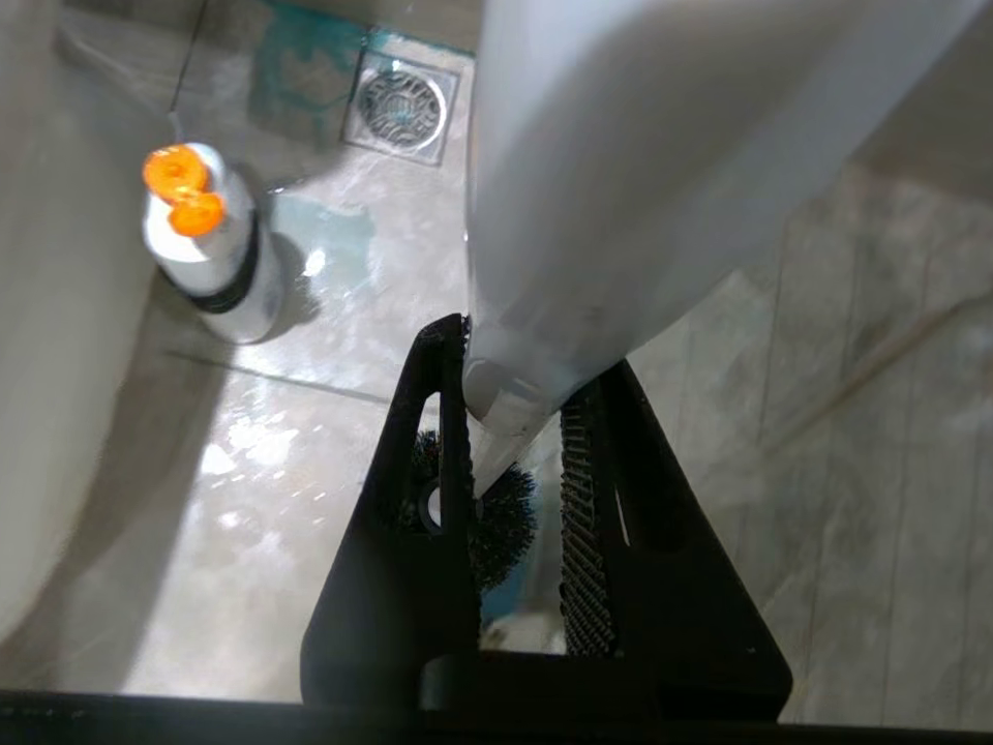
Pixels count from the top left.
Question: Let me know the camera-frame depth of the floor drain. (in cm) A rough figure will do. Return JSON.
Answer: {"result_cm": 66}

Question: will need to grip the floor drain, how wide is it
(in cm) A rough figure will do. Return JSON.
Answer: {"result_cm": 10}

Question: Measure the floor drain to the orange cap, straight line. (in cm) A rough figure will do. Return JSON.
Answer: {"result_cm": 37}

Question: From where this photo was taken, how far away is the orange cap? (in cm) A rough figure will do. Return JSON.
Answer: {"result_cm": 35}

